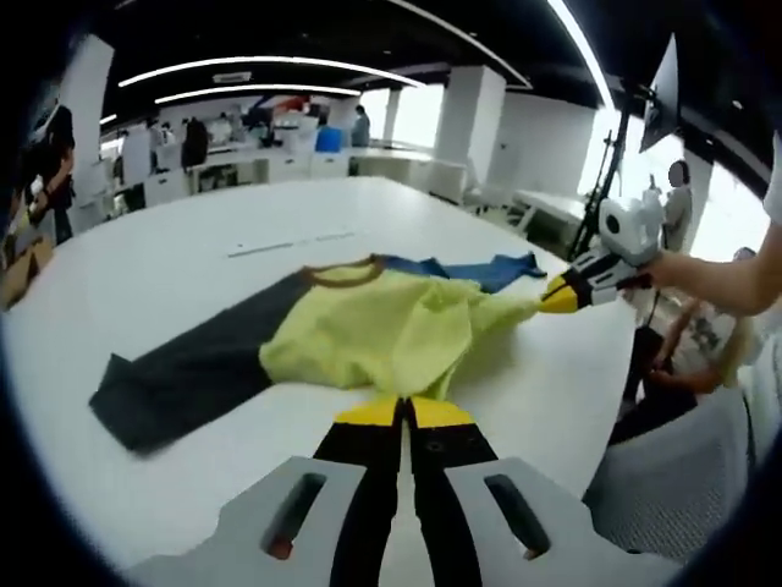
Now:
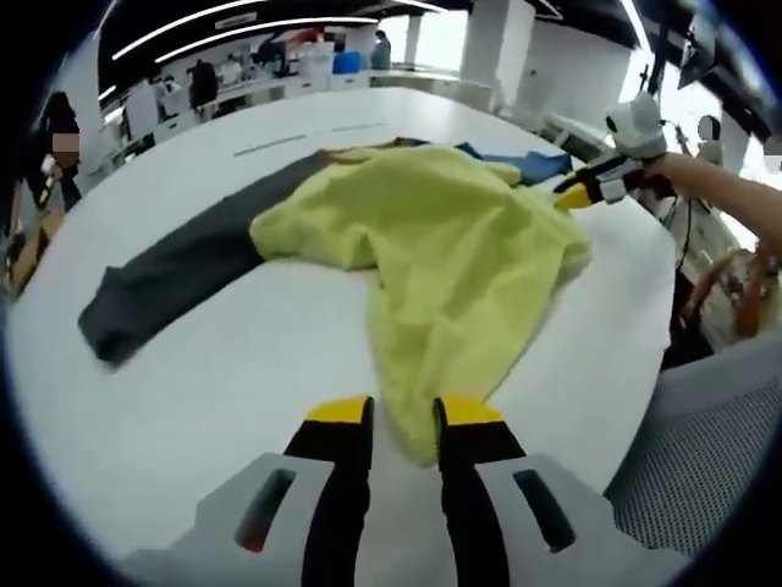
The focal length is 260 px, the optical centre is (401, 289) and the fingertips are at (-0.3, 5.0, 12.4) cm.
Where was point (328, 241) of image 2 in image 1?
[324, 365]
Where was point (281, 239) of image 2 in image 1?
[286, 364]
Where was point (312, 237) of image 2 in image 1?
[311, 363]
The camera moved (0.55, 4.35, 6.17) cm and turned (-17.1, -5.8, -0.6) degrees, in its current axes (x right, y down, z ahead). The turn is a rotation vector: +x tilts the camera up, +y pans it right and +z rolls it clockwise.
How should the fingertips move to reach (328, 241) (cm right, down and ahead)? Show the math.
In image 1: (324, 365)
Lens distortion: too large to triangulate
Estimated depth ≈ 18.1 cm
Right of the camera ≈ -5.3 cm
Down from the camera ≈ -3.5 cm
Offset = (right, down, depth) − fingertips = (-5.3, -3.5, 18.1) − (-0.3, 5.0, 12.4) = (-5.0, -8.5, 5.7) cm
Between the fingers? no
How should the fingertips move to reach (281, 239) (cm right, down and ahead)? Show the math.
In image 1: (286, 364)
Lens distortion: too large to triangulate
Estimated depth ≈ 18.2 cm
Right of the camera ≈ -9.2 cm
Down from the camera ≈ -3.9 cm
Offset = (right, down, depth) − fingertips = (-9.2, -3.9, 18.2) − (-0.3, 5.0, 12.4) = (-8.9, -8.9, 5.8) cm
Between the fingers? no
